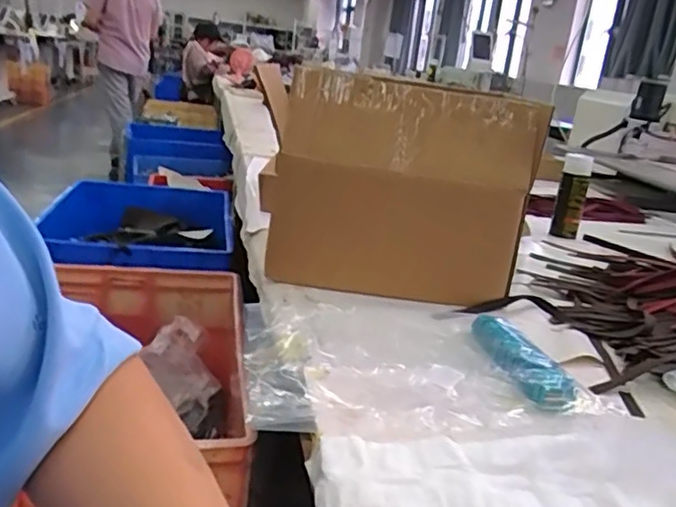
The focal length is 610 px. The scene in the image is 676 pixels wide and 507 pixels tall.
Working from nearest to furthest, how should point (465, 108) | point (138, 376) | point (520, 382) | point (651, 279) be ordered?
point (138, 376) < point (520, 382) < point (465, 108) < point (651, 279)

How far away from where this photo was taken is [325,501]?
19.35 inches

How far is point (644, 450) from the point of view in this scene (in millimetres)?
563

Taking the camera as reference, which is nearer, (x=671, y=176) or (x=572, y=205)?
(x=572, y=205)

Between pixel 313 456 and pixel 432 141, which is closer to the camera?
pixel 313 456

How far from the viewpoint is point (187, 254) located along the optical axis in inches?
78.37

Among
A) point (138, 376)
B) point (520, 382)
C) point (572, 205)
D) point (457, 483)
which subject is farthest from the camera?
point (572, 205)

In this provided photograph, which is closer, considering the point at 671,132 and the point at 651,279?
the point at 651,279

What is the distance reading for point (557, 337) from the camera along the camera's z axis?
895 millimetres

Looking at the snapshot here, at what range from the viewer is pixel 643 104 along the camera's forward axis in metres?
2.192

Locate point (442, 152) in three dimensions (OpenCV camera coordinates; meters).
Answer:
(0.154, -0.149, 0.895)

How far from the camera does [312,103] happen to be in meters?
0.904

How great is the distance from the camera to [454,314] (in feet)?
2.872

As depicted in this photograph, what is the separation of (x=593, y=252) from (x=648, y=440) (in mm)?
821

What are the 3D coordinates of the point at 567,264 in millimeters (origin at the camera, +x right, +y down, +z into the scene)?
(467, 23, 1229)

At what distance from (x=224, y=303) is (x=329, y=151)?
1.018 metres

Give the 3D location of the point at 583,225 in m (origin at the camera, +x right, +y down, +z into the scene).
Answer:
(0.653, -0.075, 1.602)

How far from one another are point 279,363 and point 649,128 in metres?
2.079

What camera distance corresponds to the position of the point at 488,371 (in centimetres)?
70.7

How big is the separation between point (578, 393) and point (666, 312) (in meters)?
0.379

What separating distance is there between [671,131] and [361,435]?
216.2cm

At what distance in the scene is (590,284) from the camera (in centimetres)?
111.2

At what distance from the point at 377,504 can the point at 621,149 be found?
223.4cm
